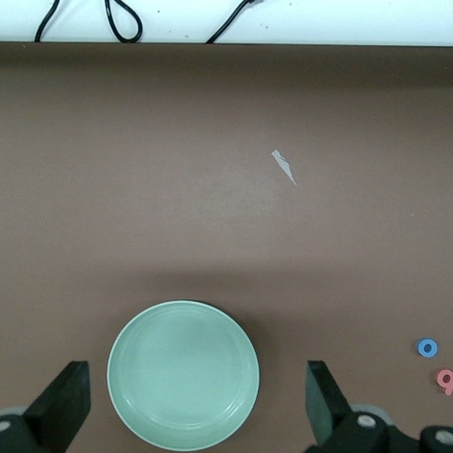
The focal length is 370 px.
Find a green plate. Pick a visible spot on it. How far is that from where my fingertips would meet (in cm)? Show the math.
Where the fingertips would meet: at (198, 368), depth ≈ 16.4 cm
Green plate: at (184, 365), depth ≈ 49.4 cm
Ahead = object depth - fingertip depth = 49.4 - 16.4 = 33.0 cm
Right of the fingertips ≈ -4.0 cm
Down from the fingertips ≈ 12.1 cm
Total distance = √(ahead² + right² + down²) = √(33.0² + (-4.0)² + 12.1²) = 35.4 cm
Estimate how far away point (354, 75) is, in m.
0.491
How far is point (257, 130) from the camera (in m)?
0.494
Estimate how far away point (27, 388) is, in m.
0.505
